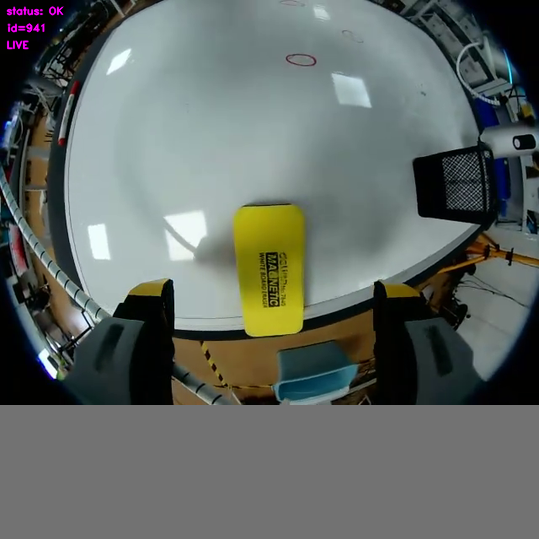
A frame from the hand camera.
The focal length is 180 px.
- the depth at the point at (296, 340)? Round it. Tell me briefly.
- Roughly 16 cm from the viewpoint.
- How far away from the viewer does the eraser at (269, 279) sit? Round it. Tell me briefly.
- That's 12 cm.
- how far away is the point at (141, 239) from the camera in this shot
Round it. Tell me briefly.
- Somewhere near 13 cm.
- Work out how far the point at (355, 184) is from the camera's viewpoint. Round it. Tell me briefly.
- It's 15 cm away.
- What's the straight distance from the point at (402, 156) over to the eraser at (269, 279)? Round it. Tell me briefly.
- Around 19 cm.
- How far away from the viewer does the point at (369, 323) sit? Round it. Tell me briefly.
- 17 cm, roughly.
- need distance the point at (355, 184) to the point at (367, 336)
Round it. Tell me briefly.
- Roughly 21 cm in a straight line.
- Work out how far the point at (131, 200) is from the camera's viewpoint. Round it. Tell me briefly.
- The point at (131, 200) sits about 13 cm away.
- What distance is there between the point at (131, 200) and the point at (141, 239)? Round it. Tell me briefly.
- Roughly 4 cm.
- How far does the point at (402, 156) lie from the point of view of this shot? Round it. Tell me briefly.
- Somewhere near 16 cm.
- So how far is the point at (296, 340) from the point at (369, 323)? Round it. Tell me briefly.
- 10 cm or so.
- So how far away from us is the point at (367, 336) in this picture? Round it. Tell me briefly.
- Around 17 cm.
